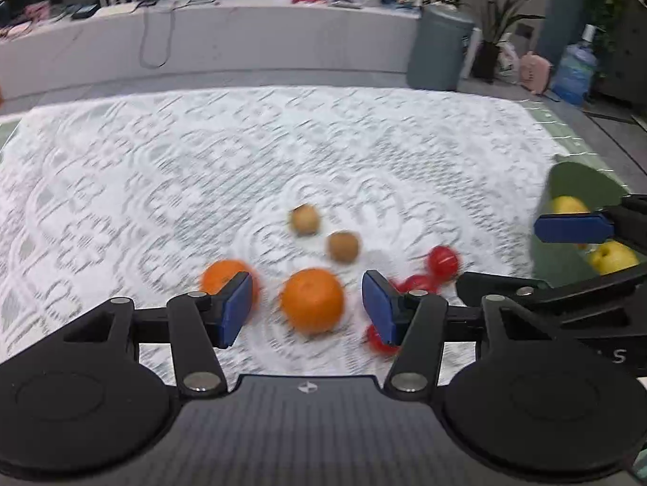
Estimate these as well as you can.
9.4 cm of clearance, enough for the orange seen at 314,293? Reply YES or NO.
YES
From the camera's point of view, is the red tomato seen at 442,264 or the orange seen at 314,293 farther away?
the red tomato
